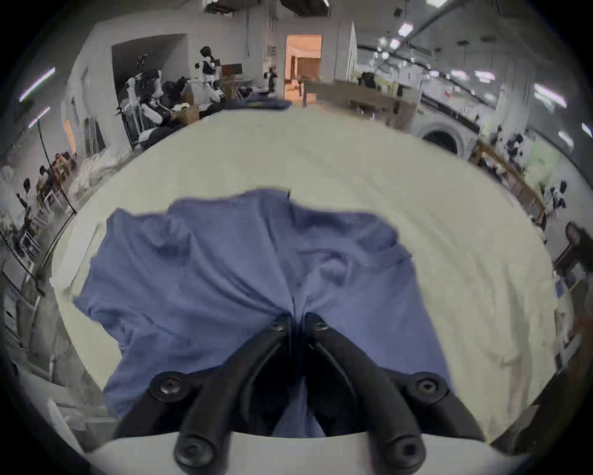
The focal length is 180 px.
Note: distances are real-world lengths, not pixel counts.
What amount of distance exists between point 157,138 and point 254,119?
6.686 ft

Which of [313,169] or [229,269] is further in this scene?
[313,169]

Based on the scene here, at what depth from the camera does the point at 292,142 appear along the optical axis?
0.39m

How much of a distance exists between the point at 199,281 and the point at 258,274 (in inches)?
2.18

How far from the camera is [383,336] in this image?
11.8 centimetres

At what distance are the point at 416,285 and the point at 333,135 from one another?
47.9cm

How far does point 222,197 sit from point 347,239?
0.18 metres

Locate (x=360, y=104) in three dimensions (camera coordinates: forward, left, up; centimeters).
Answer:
(104.4, -49.2, 102.7)

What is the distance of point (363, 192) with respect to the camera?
10.17 inches

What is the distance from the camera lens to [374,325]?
12.4 centimetres

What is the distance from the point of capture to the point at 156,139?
151.0 centimetres

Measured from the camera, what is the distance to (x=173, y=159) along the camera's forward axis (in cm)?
32.3

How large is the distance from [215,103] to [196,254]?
11.730 ft

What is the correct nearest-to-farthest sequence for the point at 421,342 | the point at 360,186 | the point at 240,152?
1. the point at 421,342
2. the point at 360,186
3. the point at 240,152

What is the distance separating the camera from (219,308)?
12.2 centimetres

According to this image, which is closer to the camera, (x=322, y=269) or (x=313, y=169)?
(x=322, y=269)

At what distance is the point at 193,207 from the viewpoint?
0.18 m

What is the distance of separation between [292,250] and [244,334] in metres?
0.08

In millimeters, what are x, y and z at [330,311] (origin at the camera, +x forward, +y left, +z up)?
(128, -26, -57)

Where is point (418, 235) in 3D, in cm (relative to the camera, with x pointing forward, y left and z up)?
(19.4, -15.8, 0.3)

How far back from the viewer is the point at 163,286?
5.02 inches

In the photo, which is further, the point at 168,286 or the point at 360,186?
the point at 360,186

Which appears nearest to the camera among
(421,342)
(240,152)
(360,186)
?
(421,342)
